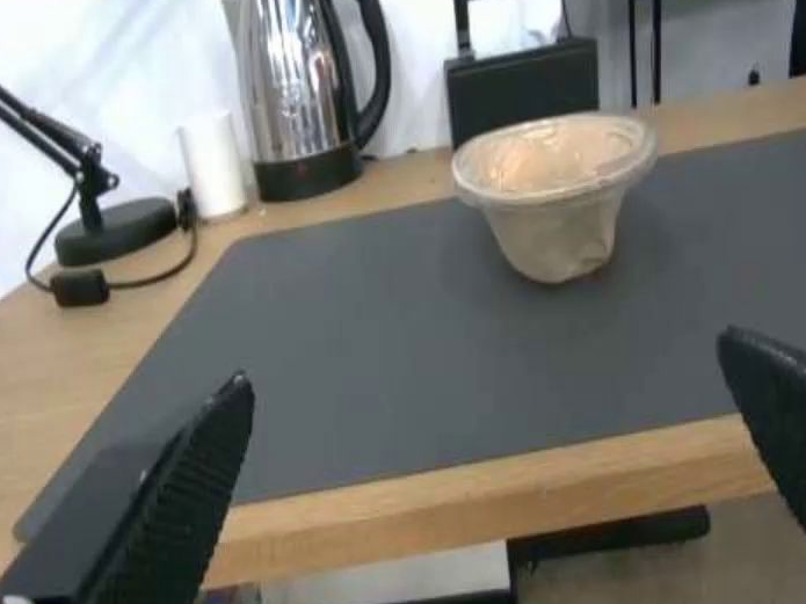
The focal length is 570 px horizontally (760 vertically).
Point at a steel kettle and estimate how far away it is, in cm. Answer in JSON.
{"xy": [309, 129], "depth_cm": 72.5}
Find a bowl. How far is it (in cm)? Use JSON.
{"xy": [560, 219], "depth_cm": 36.4}
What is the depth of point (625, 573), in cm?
120.3
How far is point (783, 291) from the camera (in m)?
0.345
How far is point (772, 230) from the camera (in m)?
0.417
